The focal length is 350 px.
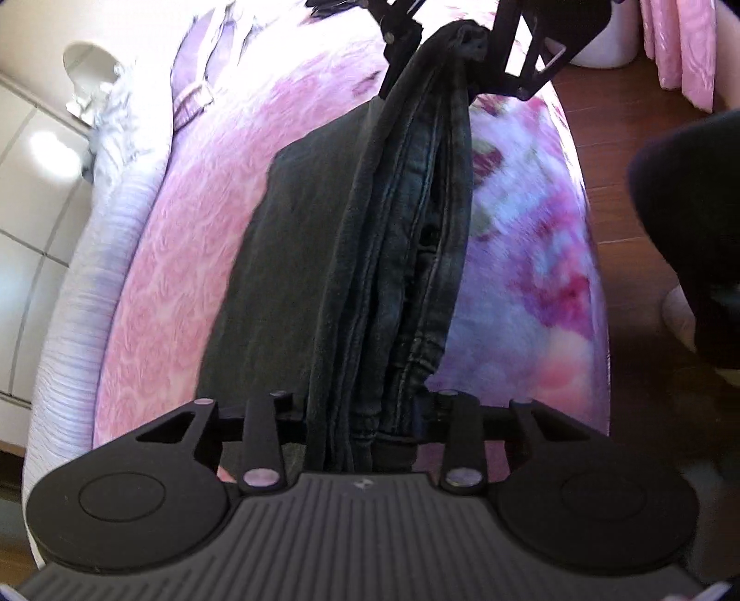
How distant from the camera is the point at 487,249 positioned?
0.197 meters

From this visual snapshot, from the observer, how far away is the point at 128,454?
5.7 centimetres

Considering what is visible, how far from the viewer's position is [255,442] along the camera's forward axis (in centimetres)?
7.3

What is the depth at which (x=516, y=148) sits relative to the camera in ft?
0.687

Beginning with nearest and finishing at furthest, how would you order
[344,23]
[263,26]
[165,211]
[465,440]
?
[465,440] → [344,23] → [165,211] → [263,26]

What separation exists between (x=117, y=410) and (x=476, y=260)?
1.962 feet

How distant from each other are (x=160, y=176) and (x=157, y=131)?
13.4cm

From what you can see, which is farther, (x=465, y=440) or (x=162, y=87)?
(x=162, y=87)

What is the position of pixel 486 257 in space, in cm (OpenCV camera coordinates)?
(7.3, -2.1, 19.5)

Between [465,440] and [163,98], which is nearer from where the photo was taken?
[465,440]

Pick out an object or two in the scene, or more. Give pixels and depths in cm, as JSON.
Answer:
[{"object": "floral blanket", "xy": [532, 240], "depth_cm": 18.5}, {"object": "pink patterned bedspread", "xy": [184, 258], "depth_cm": 47.0}]

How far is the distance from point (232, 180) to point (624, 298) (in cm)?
85.6

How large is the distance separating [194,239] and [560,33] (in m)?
0.509

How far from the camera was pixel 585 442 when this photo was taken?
62 mm

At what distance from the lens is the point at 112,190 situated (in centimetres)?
67.5

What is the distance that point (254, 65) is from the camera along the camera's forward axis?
26.78 inches

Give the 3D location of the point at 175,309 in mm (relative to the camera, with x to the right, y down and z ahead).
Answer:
(-264, 22, 428)

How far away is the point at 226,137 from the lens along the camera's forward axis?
1.842 ft
